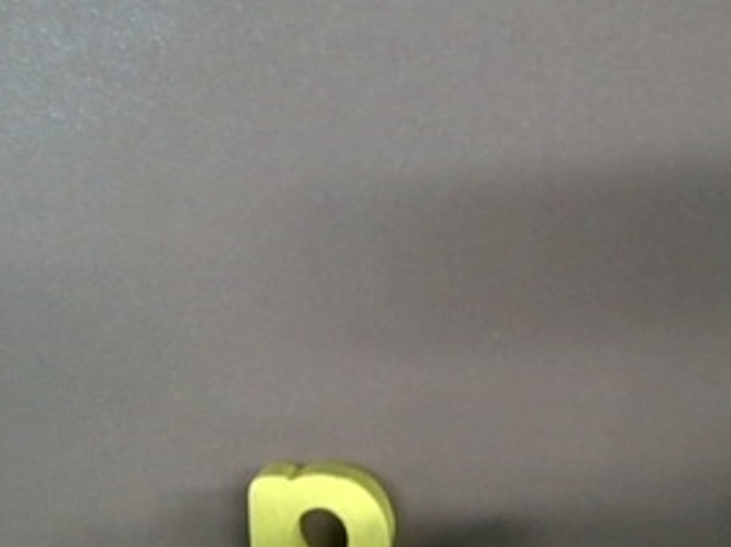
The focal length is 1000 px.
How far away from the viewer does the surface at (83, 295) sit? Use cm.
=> ~18.7 cm
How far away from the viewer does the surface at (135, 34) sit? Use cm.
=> ~17.8 cm
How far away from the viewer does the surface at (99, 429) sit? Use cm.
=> ~19.1 cm
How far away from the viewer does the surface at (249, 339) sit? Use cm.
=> ~18.4 cm
